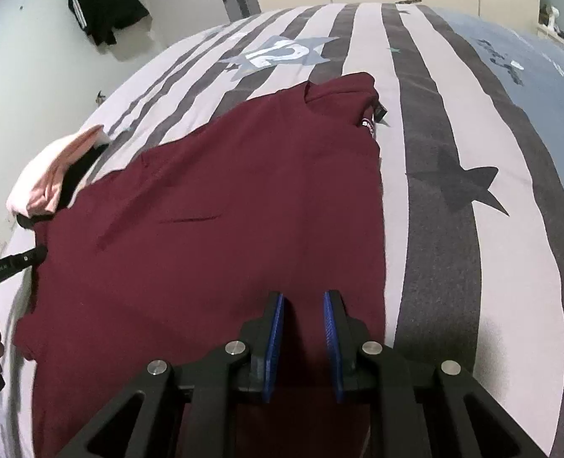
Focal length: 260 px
Query: Relative to the camera, is the surface at (200,106) nearer than the striped bed located at (437,235)? Yes or no?
Result: No.
Query: What distance separates the surface at (433,262) from the camera (centimeters)?
Result: 12cm.
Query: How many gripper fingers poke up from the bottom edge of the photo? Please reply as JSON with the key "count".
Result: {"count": 2}
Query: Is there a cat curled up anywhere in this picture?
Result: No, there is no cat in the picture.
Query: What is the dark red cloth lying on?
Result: The dark red cloth is lying on a striped bed cover with stars on it.
